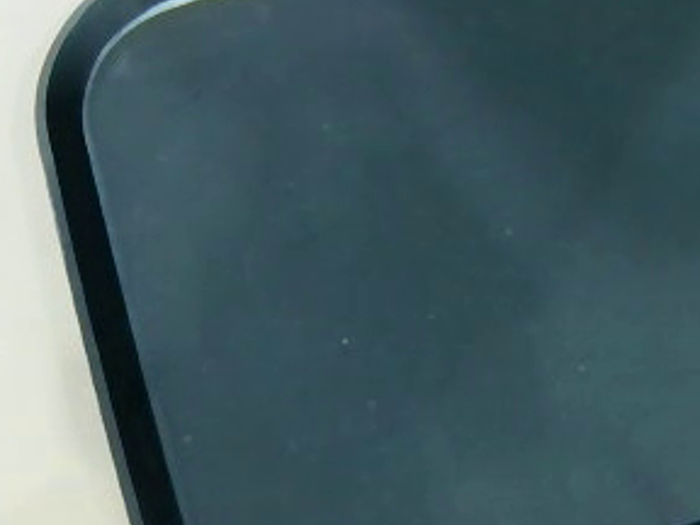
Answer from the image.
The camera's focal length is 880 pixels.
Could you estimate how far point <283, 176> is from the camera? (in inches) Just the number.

11.9

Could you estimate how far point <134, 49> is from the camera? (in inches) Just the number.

12.6

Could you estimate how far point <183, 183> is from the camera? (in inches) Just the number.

12.0

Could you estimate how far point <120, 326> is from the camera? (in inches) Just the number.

11.4

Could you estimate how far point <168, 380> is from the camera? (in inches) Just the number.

11.3

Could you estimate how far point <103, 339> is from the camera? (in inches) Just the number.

11.1

